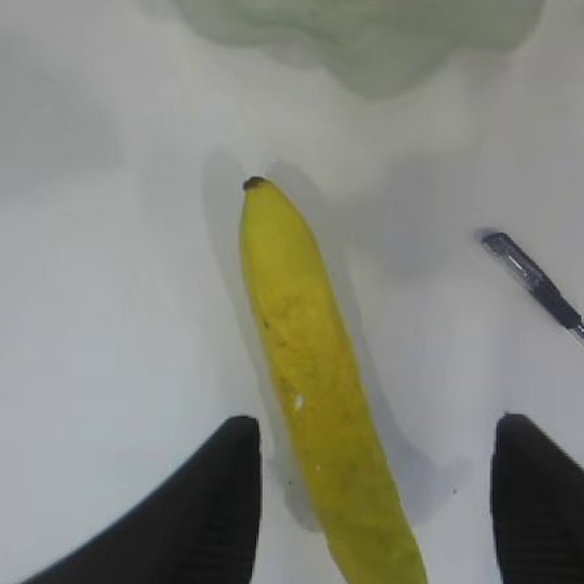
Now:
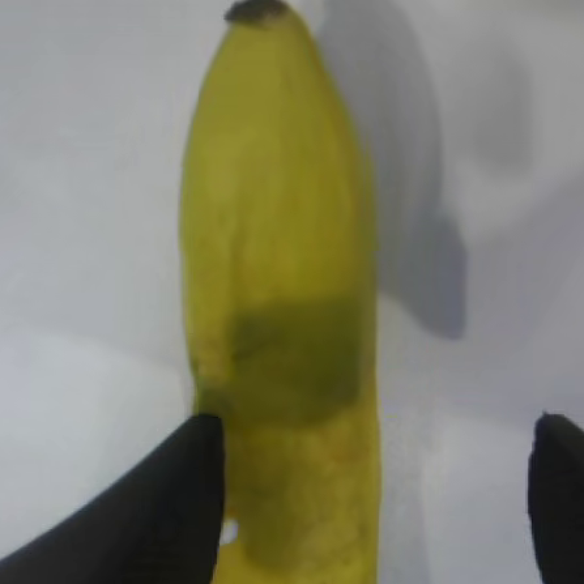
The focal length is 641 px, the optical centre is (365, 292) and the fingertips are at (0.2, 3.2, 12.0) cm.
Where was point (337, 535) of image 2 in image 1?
[346, 385]
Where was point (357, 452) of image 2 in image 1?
[344, 346]
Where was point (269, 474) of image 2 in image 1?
[310, 365]
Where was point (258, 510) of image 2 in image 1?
[309, 385]
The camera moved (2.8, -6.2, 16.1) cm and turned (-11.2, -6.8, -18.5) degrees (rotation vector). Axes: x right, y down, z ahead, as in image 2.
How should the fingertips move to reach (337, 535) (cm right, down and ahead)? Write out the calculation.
In image 1: (346, 385)
Lens distortion: small
Corrected for the turn = (346, 385) rotated by (11.2, 6.8, 18.5) degrees = (413, 263)
Shift in y = 263 - 535 = -272 px
Pixels from centre = 263 - 292 = -29 px
Depth = (focal length * move down - pixels from centre * move ahead) / shift = (641 * (-6.2) - (-29) * 16.1) / (-272) = (-3974.2 - (-466.9)) / (-272) = -3507.3 / (-272) = 12.9 cm
Right of the camera = (x - centre x) * depth / focal length = (337 - 365) * 12.9 / 641 = -0.6 cm
Down from the camera = (y - centre y) * depth / focal length = (535 - 292) * 12.9 / 641 = 4.9 cm
Offset = (right, down, depth) - fingertips = (-0.6, 4.9, 12.9) - (0.2, 3.2, 12.0) = (-0.8, 1.7, 0.9) cm
Between the fingers? no
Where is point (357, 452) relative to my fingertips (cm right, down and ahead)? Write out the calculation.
In image 1: (344, 346)
Lens distortion: small
Corrected for the turn = (344, 346) rotated by (11.2, 6.8, 18.5) degrees = (423, 225)
Shift in y = 225 - 452 = -227 px
Pixels from centre = 225 - 292 = -67 px
Depth = (focal length * move down - pixels from centre * move ahead) / shift = (641 * (-6.2) - (-67) * 16.1) / (-227) = (-3974.2 - (-1078.7)) / (-227) = -2895.5 / (-227) = 12.8 cm
Right of the camera = (x - centre x) * depth / focal length = (357 - 365) * 12.8 / 641 = -0.2 cm
Down from the camera = (y - centre y) * depth / focal length = (452 - 292) * 12.8 / 641 = 3.2 cm
Offset = (right, down, depth) - fingertips = (-0.2, 3.2, 12.8) - (0.2, 3.2, 12.0) = (-0.4, 0.0, 0.8) cm
Between the fingers? maybe
